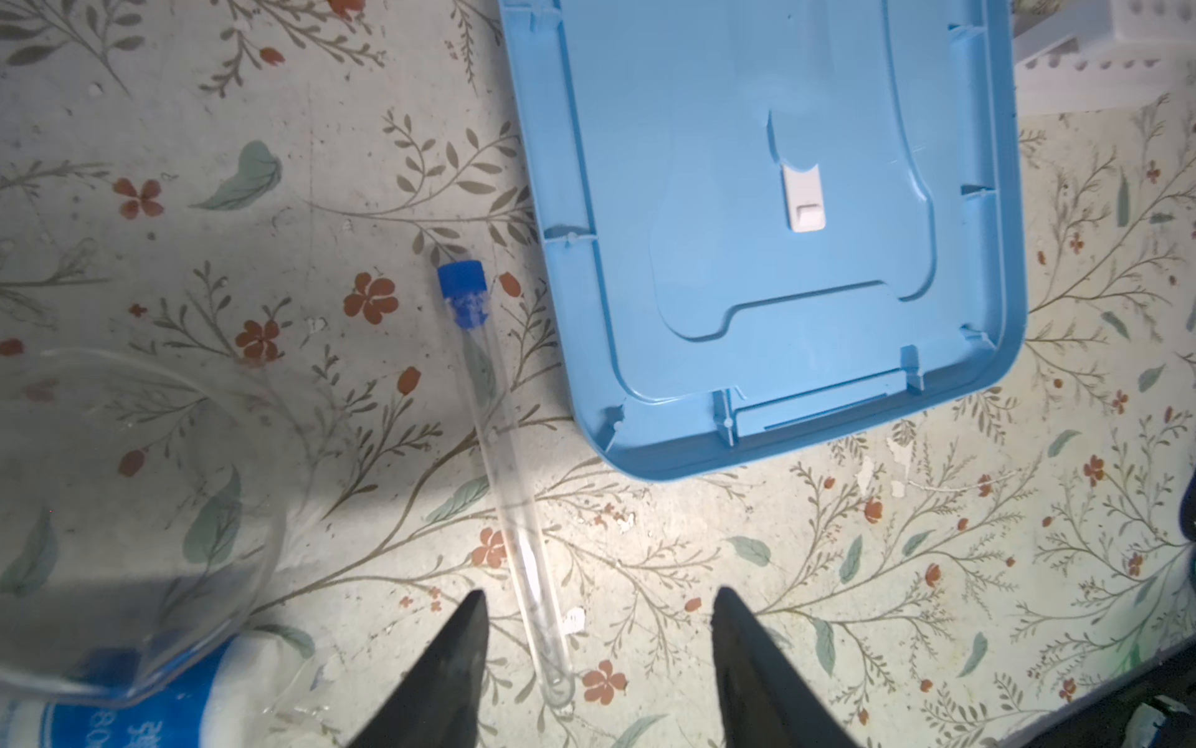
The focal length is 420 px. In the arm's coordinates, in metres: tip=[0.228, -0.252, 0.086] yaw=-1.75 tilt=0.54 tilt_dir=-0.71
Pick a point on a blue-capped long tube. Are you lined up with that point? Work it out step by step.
Blue-capped long tube: at (503, 453)
Going straight down, the gripper lands at: (540, 512)
Gap right in the image: about -0.014 m
Gap up in the image: about 0.023 m
Image right, in the arm's axes = (cos(yaw), sin(yaw)) = (cos(-1.75), sin(-1.75)) = (-0.178, -0.984)
Image up, in the arm's axes = (-sin(yaw), cos(yaw)) = (0.984, -0.178)
Move = gap right * image right + gap up * image up = -0.014 * (-0.178, -0.984) + 0.023 * (0.984, -0.178) = (0.025, 0.010) m
New position = tip + move = (0.228, -0.252) + (0.025, 0.010) = (0.253, -0.242) m
Length of the move = sqrt(0.025^2 + 0.010^2) = 0.027 m
Lined up (within 0.02 m)? 0.027 >= 0.02, so no
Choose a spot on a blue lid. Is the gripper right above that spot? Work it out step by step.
Blue lid: at (777, 260)
Going straight down, the gripper lands at: (540, 512)
Gap right in the image: about 0.104 m
Gap up in the image: about 0.097 m
Image right, in the arm's axes = (cos(yaw), sin(yaw)) = (cos(-1.75), sin(-1.75)) = (-0.178, -0.984)
Image up, in the arm's axes = (-sin(yaw), cos(yaw)) = (0.984, -0.178)
Move = gap right * image right + gap up * image up = 0.104 * (-0.178, -0.984) + 0.097 * (0.984, -0.178) = (0.077, -0.120) m
New position = tip + move = (0.228, -0.252) + (0.077, -0.120) = (0.305, -0.372) m
Length of the move = sqrt(0.077^2 + (-0.120)^2) = 0.143 m
Lined up (within 0.02 m)? 0.143 >= 0.02, so no
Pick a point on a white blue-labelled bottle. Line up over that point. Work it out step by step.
White blue-labelled bottle: at (162, 714)
Going straight down, the gripper lands at: (540, 512)
Gap right in the image: about -0.104 m
Gap up in the image: about -0.031 m
Image right, in the arm's axes = (cos(yaw), sin(yaw)) = (cos(-1.75), sin(-1.75)) = (-0.178, -0.984)
Image up, in the arm's axes = (-sin(yaw), cos(yaw)) = (0.984, -0.178)
Move = gap right * image right + gap up * image up = -0.104 * (-0.178, -0.984) + (-0.031) * (0.984, -0.178) = (-0.012, 0.108) m
New position = tip + move = (0.228, -0.252) + (-0.012, 0.108) = (0.216, -0.144) m
Length of the move = sqrt((-0.012)^2 + 0.108^2) = 0.109 m
Already lined up (within 0.02 m)? 0.109 >= 0.02, so no
